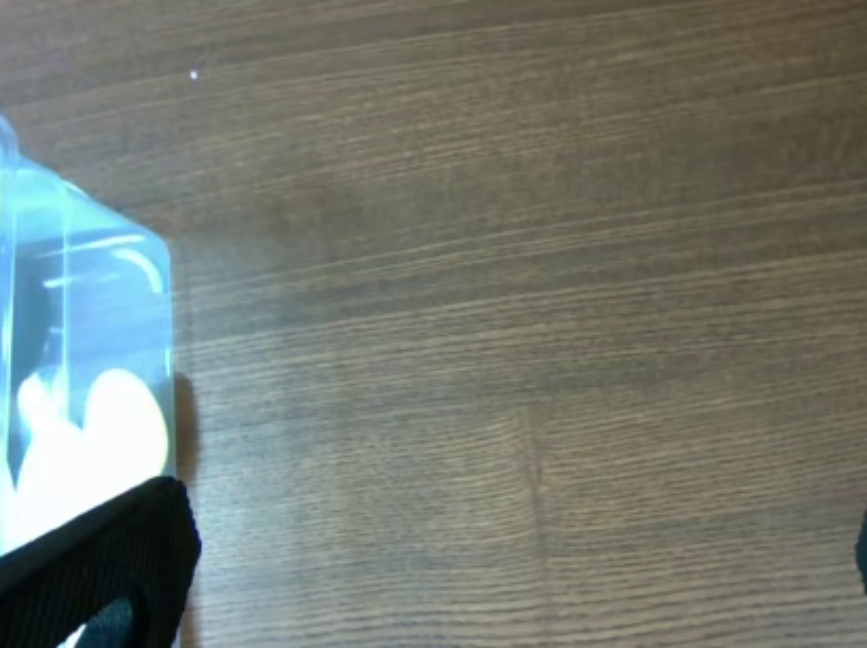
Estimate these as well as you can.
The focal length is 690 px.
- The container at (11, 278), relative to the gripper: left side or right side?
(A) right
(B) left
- B
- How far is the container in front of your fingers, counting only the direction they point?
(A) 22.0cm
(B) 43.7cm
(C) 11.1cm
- C
